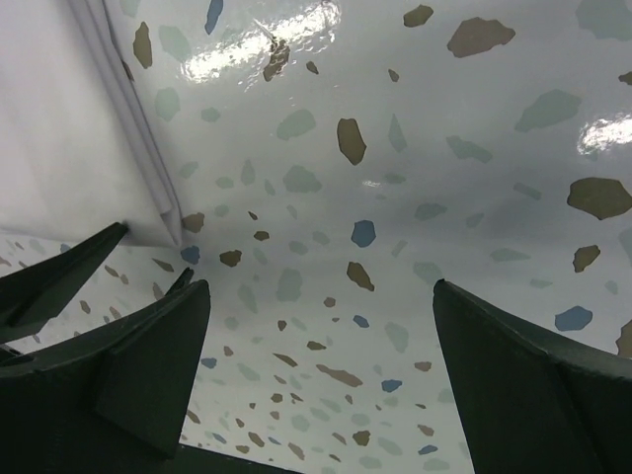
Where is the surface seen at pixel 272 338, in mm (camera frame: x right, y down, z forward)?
(-34, 63, 258)

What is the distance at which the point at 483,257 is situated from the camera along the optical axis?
0.17 m

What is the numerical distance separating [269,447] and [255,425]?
0.093ft

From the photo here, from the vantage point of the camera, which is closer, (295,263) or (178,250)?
(295,263)

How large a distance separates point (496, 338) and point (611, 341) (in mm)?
111

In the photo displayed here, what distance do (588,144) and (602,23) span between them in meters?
0.04

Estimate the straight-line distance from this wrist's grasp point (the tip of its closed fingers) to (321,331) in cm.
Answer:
9.4

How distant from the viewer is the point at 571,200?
146mm

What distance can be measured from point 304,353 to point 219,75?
0.557 feet

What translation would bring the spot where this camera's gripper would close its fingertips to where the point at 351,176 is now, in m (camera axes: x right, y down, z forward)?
(0.014, -0.048, 0.028)

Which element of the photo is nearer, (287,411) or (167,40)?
(167,40)

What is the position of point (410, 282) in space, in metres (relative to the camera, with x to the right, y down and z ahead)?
(0.043, 0.020, 0.194)

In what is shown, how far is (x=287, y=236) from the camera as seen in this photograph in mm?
210

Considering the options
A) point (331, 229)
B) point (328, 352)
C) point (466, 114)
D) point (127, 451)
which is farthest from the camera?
point (328, 352)

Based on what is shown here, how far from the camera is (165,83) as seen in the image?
193 mm

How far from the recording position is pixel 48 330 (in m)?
0.40

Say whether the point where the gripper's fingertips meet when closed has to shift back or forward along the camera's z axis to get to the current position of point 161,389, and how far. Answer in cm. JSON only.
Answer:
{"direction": "back", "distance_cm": 4.4}

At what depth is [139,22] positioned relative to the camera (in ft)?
0.59

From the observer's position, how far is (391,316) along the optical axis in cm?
20.9

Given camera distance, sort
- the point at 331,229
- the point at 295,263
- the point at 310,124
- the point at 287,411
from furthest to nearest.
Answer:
the point at 287,411 > the point at 295,263 > the point at 331,229 > the point at 310,124

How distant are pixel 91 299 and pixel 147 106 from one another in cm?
20.5

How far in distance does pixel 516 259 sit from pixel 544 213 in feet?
0.08

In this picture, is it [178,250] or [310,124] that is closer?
[310,124]

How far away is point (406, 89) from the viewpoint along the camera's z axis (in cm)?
15.0

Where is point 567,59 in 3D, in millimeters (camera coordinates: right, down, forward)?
(80, -60, 126)

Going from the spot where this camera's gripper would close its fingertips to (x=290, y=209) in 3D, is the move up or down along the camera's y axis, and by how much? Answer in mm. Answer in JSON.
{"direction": "up", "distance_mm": 35}

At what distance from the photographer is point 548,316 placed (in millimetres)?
173
